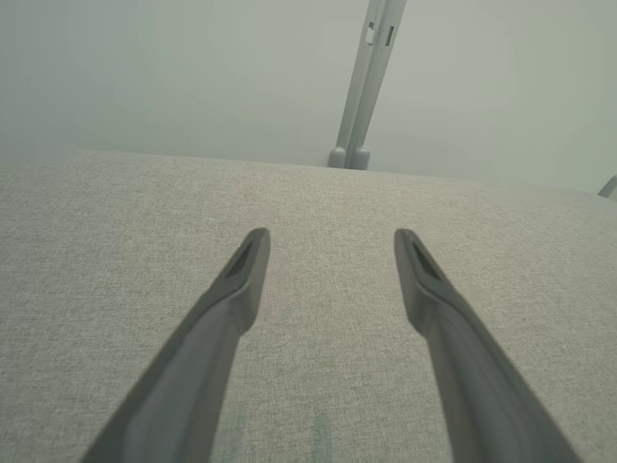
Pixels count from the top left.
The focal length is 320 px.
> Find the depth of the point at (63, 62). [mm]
507
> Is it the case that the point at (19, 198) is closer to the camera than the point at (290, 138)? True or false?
true
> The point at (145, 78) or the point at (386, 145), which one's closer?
point at (145, 78)
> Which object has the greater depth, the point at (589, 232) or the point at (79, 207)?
point at (589, 232)
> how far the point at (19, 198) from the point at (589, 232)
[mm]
609
